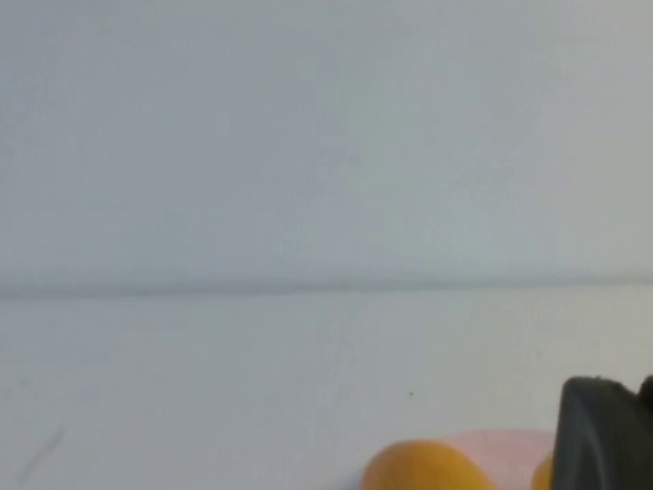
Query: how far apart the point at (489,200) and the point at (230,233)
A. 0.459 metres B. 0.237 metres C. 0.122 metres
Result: B.
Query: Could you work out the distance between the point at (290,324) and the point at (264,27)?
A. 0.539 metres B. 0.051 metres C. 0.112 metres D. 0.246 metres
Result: D.
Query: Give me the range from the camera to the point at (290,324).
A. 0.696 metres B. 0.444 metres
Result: A.
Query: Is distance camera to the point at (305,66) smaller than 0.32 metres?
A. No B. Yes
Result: A.
